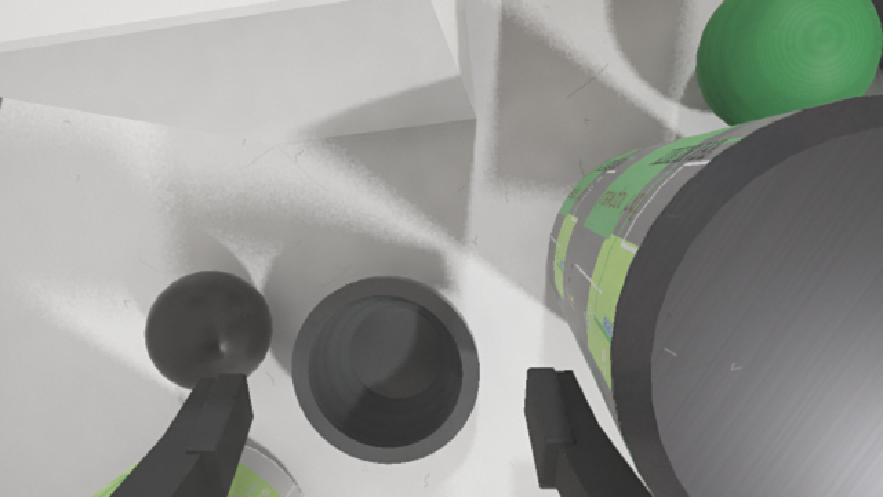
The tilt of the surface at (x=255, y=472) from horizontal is 90°.
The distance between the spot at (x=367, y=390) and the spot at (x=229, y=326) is 5.1 cm.
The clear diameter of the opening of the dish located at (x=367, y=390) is 4.5 cm.
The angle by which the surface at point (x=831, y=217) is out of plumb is 90°.
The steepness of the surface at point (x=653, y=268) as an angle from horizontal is 45°.
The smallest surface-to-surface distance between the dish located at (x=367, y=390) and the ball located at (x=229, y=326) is 1.0 cm.
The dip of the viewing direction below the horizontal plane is 82°.
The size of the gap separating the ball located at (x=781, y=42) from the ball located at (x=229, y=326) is 13.9 cm.
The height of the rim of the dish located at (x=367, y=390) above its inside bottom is 2.1 cm.
